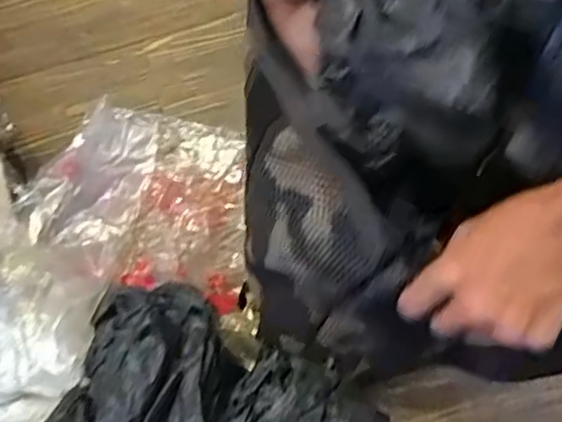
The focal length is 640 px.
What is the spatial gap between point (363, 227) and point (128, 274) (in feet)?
1.409

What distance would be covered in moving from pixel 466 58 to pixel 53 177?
1.804 ft

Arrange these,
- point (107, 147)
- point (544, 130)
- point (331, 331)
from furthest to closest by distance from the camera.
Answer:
point (107, 147) → point (331, 331) → point (544, 130)

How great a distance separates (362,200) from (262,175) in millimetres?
116

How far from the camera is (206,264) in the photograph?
2.644 ft

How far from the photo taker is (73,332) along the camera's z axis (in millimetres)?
696

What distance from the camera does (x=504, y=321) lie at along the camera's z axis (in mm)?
366

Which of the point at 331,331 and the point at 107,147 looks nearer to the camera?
the point at 331,331

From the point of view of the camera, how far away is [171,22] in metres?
0.920

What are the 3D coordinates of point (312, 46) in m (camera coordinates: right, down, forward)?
(0.021, -0.114, 0.441)

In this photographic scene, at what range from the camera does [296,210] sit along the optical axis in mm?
496

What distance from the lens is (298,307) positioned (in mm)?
630

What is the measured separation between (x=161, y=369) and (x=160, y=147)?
1.070ft

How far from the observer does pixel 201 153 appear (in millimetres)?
847

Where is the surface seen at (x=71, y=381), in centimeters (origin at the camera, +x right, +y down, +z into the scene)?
(-23.0, 18.6, 70.4)

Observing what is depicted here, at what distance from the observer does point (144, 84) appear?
888 mm

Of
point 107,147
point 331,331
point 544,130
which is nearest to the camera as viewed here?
point 544,130

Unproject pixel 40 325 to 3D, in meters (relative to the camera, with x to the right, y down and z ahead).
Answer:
(-0.255, 0.120, 0.677)

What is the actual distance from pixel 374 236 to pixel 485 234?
0.074 metres

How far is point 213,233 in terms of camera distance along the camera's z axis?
2.667 feet

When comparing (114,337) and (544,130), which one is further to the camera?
(114,337)

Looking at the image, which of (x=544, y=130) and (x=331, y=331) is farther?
(x=331, y=331)

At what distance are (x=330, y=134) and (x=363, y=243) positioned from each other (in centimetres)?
7.7
